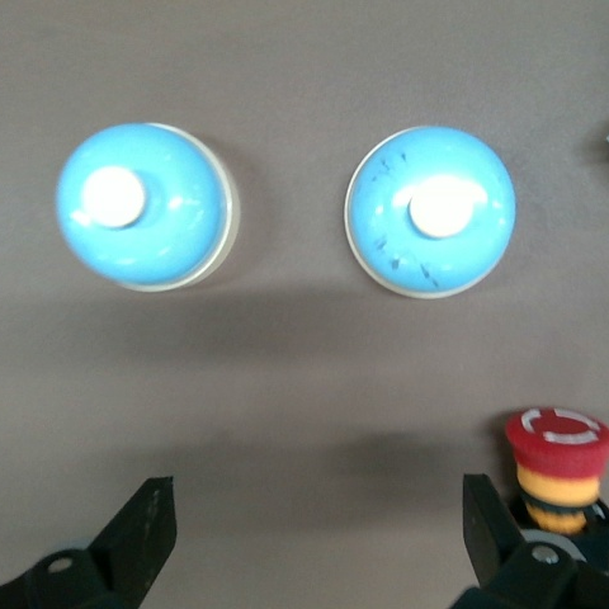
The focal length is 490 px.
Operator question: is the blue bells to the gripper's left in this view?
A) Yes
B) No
B
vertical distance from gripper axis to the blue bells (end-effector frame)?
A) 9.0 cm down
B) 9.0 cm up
B
